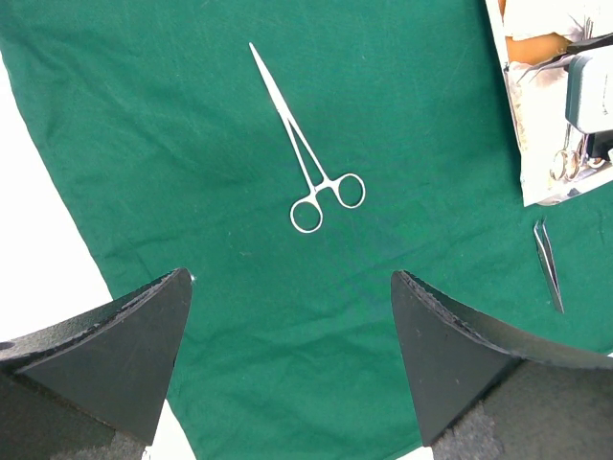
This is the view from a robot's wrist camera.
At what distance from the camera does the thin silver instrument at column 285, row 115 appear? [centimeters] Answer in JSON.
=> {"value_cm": 30.6}
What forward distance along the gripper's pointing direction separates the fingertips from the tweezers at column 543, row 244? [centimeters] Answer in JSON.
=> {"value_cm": 16.1}
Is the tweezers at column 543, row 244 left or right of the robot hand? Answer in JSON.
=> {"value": "right"}
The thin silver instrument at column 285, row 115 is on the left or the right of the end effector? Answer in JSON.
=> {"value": "left"}
